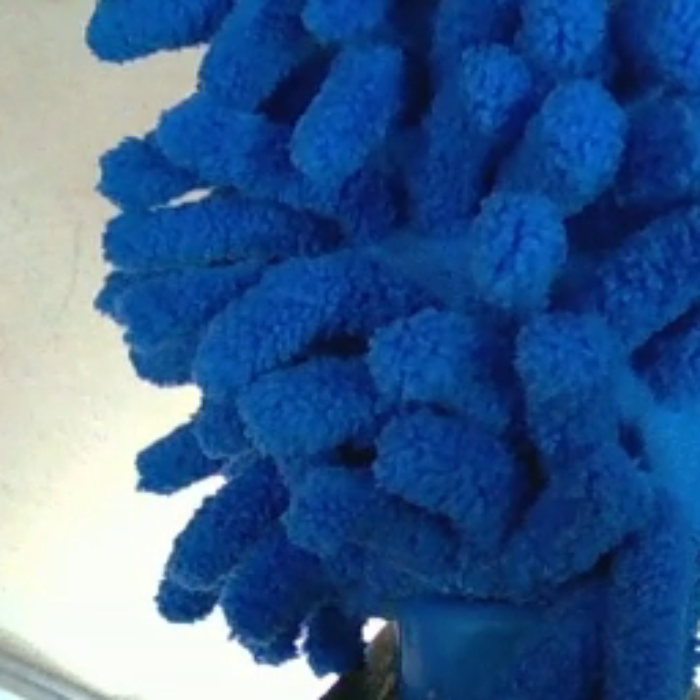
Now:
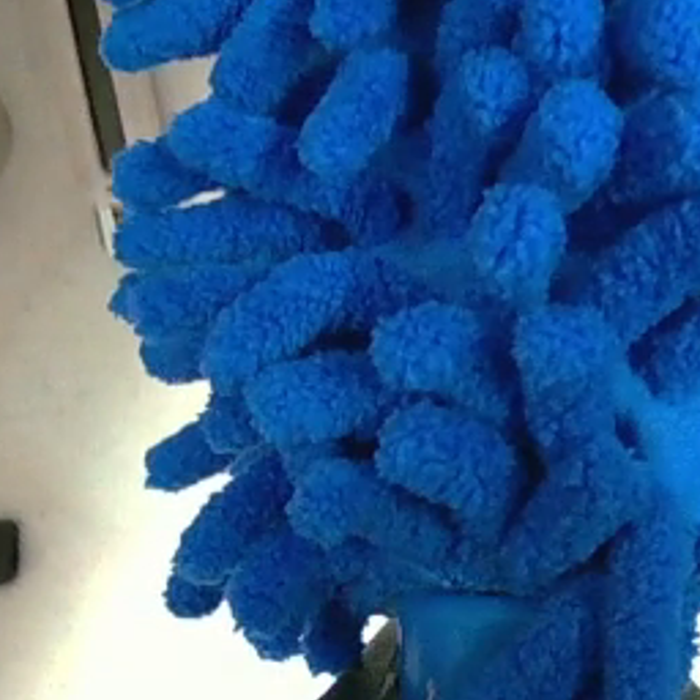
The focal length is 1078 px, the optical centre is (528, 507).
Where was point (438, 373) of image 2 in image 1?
moved
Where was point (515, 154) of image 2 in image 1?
moved
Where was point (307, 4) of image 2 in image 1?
moved
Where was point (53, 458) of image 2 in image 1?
out of view
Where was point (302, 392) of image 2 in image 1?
moved
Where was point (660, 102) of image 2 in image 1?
moved
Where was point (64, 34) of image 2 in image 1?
out of view
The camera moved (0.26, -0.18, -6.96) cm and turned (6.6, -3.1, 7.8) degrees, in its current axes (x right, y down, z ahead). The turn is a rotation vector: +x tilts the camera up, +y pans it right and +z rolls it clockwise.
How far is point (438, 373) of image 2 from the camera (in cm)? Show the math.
Same point in image 1: it moved, so can't triangulate
Depth ≈ 9.2 cm
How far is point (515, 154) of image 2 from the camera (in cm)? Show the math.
Same point in image 1: it moved, so can't triangulate
Depth ≈ 9.2 cm
